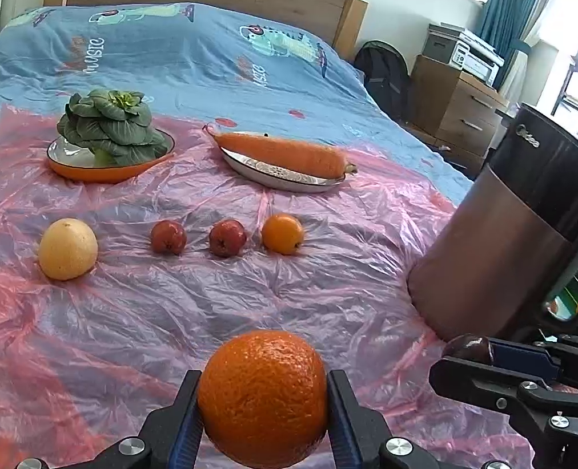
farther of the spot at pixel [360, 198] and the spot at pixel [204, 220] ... spot at pixel [360, 198]
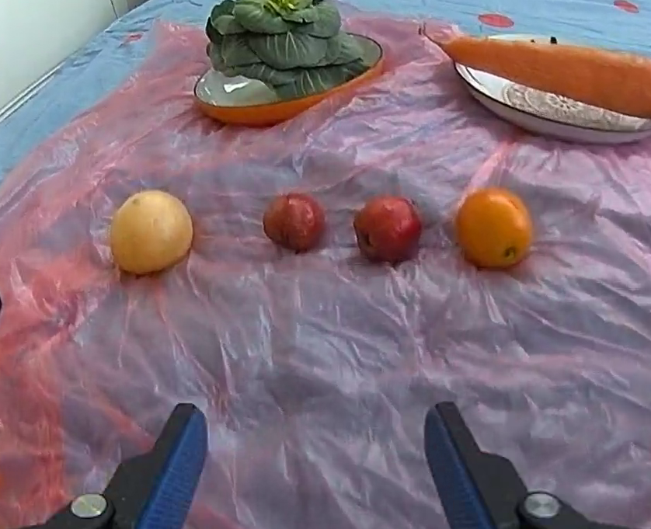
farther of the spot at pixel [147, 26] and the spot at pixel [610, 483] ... spot at pixel [147, 26]
